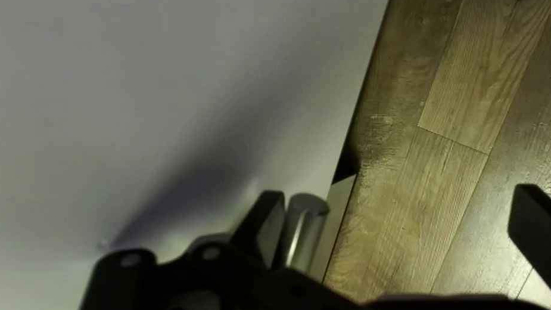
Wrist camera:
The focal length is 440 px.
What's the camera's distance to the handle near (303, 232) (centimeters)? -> 15.3 centimeters
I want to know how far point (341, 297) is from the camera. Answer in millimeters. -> 87 millimeters
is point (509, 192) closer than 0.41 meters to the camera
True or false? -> False
